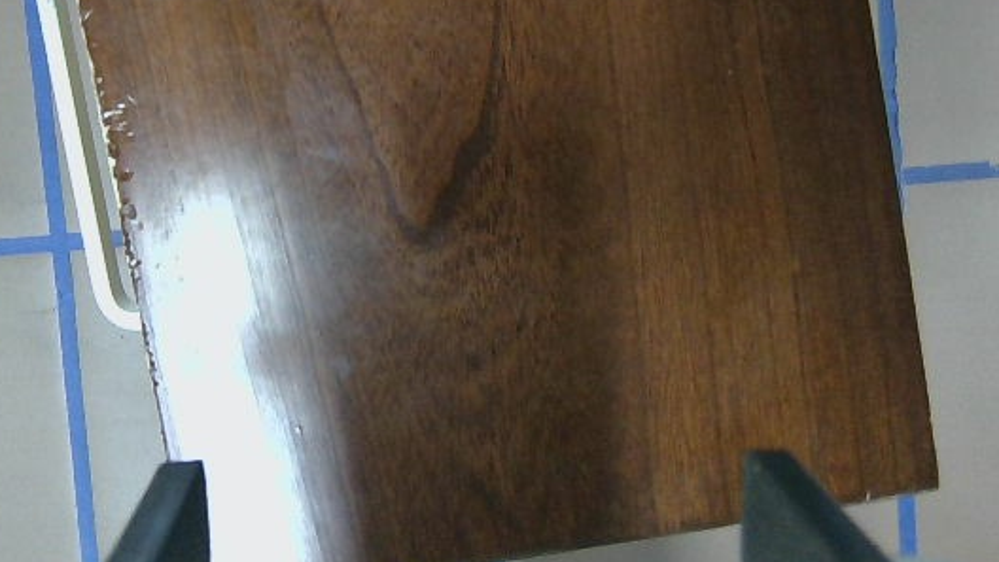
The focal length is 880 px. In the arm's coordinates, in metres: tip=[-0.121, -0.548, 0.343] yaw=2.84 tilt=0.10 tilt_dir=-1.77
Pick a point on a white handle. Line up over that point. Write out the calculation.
White handle: pixel (61, 33)
Where the gripper would land: (445, 322)
Offset right in the picture ≈ -0.156 m
Offset up in the picture ≈ 0.111 m
Picture right, in the arm's axes = (cos(yaw), sin(yaw)) = (cos(2.84), sin(2.84)) = (-0.955, 0.297)
Picture up, in the arm's axes = (-sin(yaw), cos(yaw)) = (-0.297, -0.955)
Move = offset right * picture right + offset up * picture up = -0.156 * (-0.955, 0.297) + 0.111 * (-0.297, -0.955) = (0.116, -0.152) m
Target = tip + move = (-0.121, -0.548) + (0.116, -0.152) = (-0.005, -0.700) m
Length of the move = sqrt(0.116^2 + (-0.152)^2) = 0.191 m
Lined up before the move (within 0.02 m)? 0.191 >= 0.02, so no
